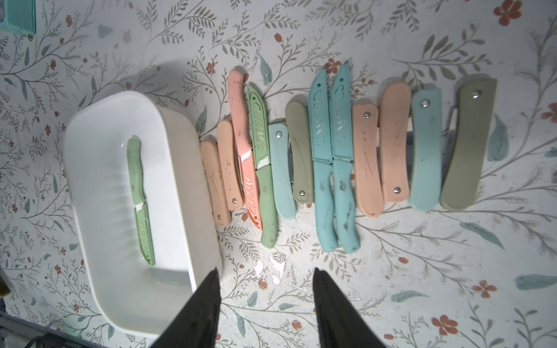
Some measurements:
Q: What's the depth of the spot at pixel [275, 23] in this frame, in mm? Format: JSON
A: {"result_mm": 204}
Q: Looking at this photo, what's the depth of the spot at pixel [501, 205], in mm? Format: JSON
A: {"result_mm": 161}
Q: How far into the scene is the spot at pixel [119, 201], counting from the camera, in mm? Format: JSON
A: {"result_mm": 284}
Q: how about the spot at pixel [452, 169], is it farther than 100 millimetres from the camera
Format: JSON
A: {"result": true}
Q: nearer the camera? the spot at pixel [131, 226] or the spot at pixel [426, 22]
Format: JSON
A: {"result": "spot at pixel [426, 22]"}
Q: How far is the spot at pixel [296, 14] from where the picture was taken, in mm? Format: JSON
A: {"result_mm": 197}
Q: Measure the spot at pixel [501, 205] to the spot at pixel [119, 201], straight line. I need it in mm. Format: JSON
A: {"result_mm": 427}
